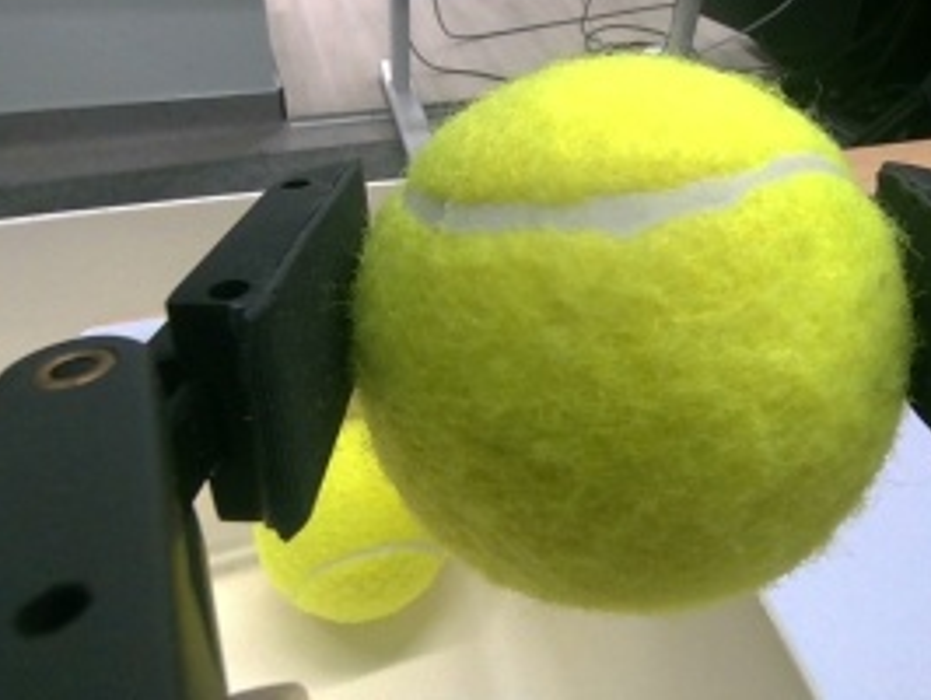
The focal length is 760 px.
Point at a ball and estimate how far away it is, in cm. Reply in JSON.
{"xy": [635, 334], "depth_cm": 5.8}
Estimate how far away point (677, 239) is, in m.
0.06
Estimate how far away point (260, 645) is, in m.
0.25
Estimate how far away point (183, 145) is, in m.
1.61
